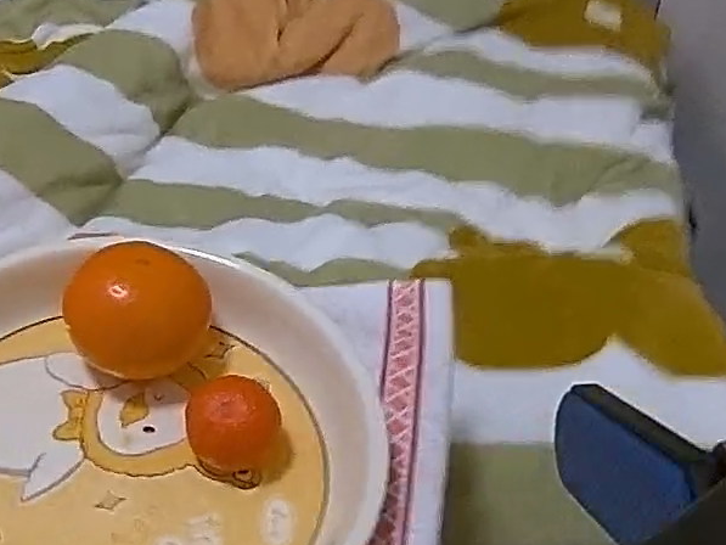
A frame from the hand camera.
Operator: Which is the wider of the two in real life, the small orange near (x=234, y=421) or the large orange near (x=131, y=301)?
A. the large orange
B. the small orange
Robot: A. the large orange
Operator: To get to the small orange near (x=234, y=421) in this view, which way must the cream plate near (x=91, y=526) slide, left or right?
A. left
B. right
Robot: B. right
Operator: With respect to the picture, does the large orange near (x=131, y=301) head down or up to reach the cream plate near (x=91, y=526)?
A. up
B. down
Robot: B. down
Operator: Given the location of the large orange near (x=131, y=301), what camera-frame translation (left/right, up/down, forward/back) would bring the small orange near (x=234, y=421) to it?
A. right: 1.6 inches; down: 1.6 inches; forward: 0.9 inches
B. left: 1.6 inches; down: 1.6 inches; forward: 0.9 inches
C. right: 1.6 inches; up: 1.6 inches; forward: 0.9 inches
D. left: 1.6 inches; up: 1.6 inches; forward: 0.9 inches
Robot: D. left: 1.6 inches; up: 1.6 inches; forward: 0.9 inches
